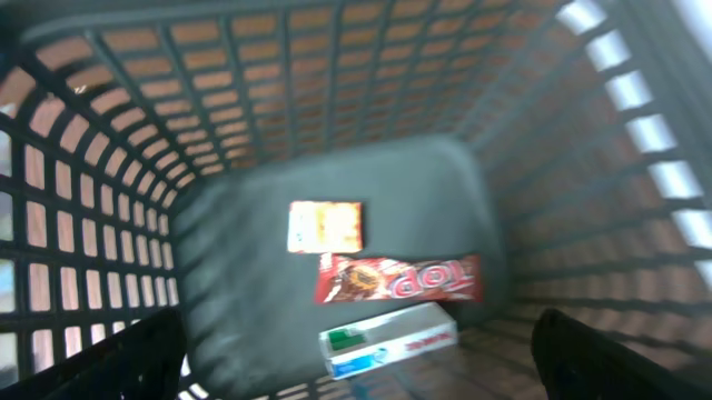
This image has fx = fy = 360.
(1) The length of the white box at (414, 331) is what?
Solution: That's around 0.126 m.
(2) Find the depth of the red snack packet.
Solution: Close to 0.381 m.
